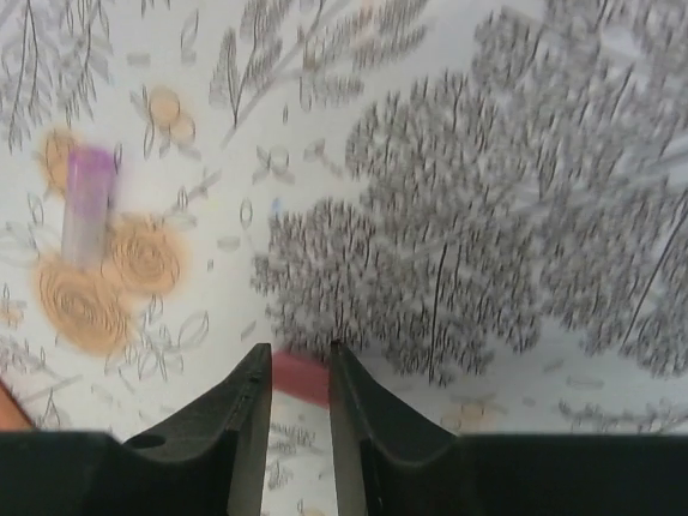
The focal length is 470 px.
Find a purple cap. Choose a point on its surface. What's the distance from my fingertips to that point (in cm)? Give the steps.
Where the fingertips would meet: at (300, 354), depth ≈ 14.9 cm
Purple cap: at (90, 165), depth ≈ 14.5 cm
Forward = object depth - fingertip depth = 14.5 - 14.9 = -0.4 cm
Right of the fingertips ≈ -6.5 cm
Down from the fingertips ≈ -5.9 cm
Straight-line distance = √(forward² + right² + down²) = √((-0.4)² + (-6.5)² + (-5.9)²) = 8.8 cm
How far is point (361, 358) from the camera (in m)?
0.15
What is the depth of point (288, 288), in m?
0.15
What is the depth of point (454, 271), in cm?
13.0
